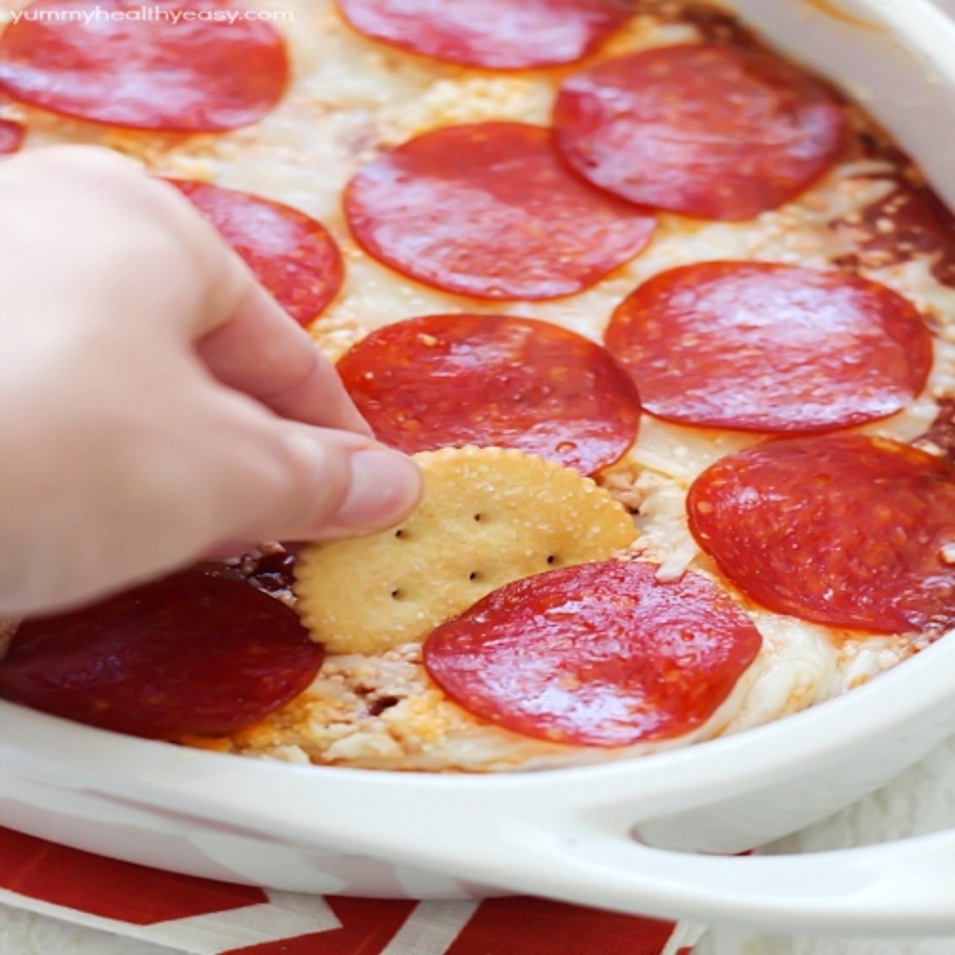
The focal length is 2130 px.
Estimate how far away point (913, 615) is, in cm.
30.5
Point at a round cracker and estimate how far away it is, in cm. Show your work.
Pixel: (455, 547)
Opposite edges: (298, 612), (600, 489)
Span in the image = √((600 - 298)² + (612 - 489)²) = 326 px
Physical span ≈ 4.6 cm
Distance = focal length · physical span / span in the image = 2130 · 4.6 / 326 = 30.1 cm
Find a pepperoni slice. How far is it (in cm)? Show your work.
Pixel: (596, 654)
Opposite edges: (424, 661), (761, 642)
Span in the image = √((761 - 424)² + (661 - 642)²) = 338 px
Physical span ≈ 4.6 cm
Distance = focal length · physical span / span in the image = 2130 · 4.6 / 338 = 29.0 cm
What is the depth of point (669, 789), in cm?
26.9
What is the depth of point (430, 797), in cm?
26.5
